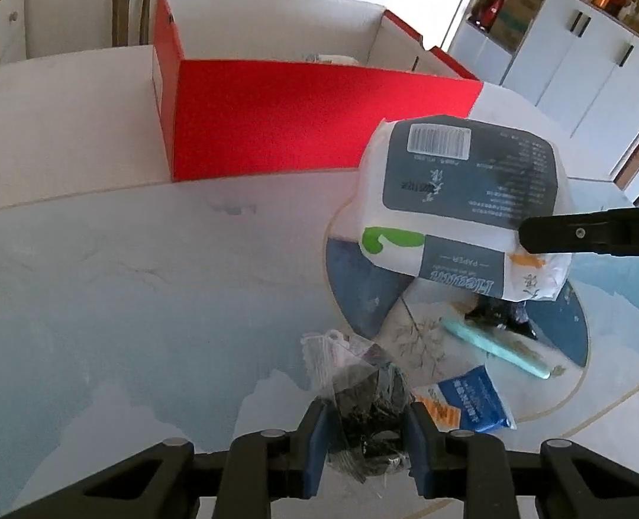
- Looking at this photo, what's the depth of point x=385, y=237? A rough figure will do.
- 220 millimeters.
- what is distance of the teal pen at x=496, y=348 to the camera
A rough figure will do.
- 298 millimeters.
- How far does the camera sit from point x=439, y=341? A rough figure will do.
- 298 millimeters.
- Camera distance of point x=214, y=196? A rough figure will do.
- 349 millimeters.
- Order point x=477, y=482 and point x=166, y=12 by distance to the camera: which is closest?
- Point x=477, y=482.
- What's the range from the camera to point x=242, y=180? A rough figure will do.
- 371 millimeters.
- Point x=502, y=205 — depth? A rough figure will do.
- 215 millimeters.
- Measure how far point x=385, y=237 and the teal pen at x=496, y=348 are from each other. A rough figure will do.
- 143 millimeters.
